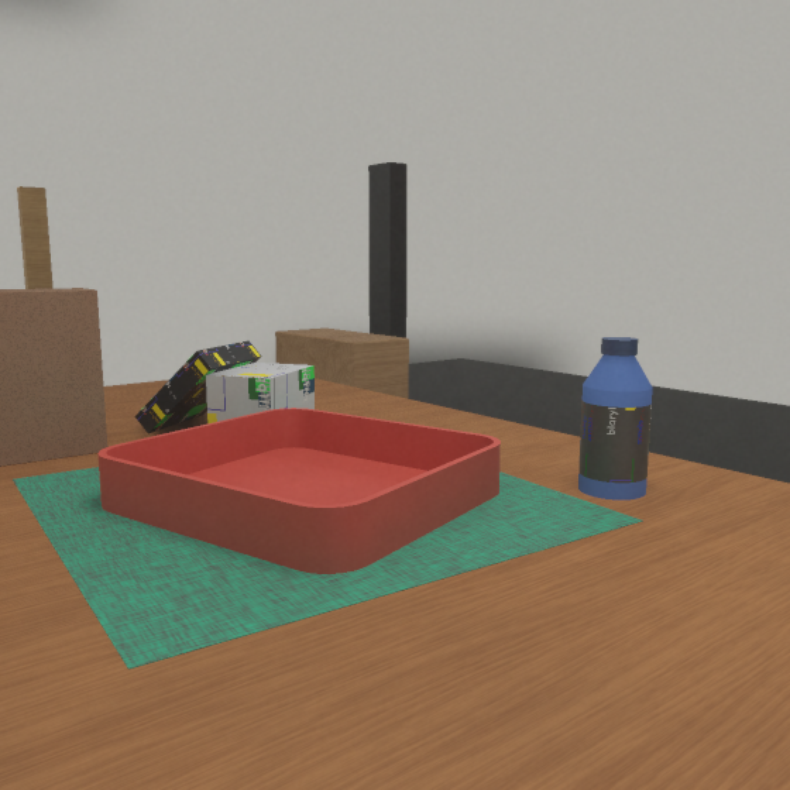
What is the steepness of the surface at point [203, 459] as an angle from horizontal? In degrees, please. 90
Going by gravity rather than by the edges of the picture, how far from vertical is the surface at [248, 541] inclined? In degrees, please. 0
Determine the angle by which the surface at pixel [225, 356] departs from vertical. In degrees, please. 42
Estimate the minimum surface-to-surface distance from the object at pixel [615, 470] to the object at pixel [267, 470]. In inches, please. 2.8
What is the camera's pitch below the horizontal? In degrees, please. 10
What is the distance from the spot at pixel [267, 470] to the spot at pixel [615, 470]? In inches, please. 12.5
